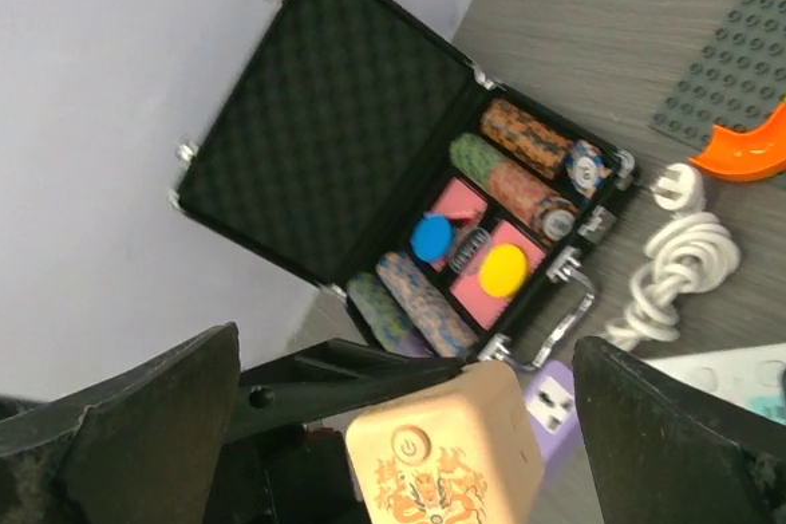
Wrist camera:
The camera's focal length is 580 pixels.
**Is the pixel column number of the white plug lower than that of the image's centre column? Answer in JSON.**
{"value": "no"}

**If things can only be pushed leftward in the camera's view, which of the white plug or the cube at (447, 469) should be pushed to widen the gap between them? Answer in JSON.**
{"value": "the cube"}

**To make the white plug as far from the camera as the cube at (447, 469), which way would the white plug need to move, toward the camera or away from the camera? Answer in JSON.**
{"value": "toward the camera"}

**Suppose someone stood far beyond both objects, looking straight back toward the camera. Which would be nearer to them, the cube at (447, 469) or the white plug? Answer in JSON.**
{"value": "the white plug"}

